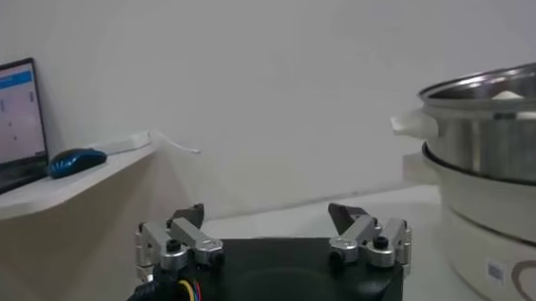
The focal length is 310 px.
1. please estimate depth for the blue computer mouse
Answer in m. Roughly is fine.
0.49 meters
